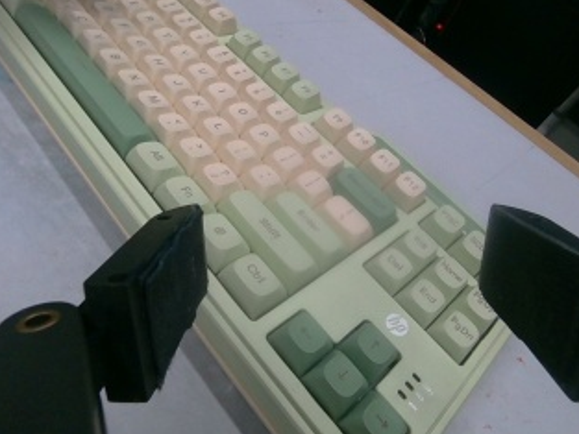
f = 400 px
Let me know the depth of the green arrow keys seen at [337, 361]. I need it in mm.
Answer: 140
For this photo, is point [437, 318] or point [566, 303] closer to the camera?
Answer: point [566, 303]
which is deeper point [441, 100] or the keyboard seen at [291, 207]
Answer: point [441, 100]
Less than 70 mm from the camera: is that where point [424, 270] is? True or false?
Answer: False.
The keyboard seen at [291, 207] is how far from the green arrow keys seen at [337, 361], in mm?
Answer: 70
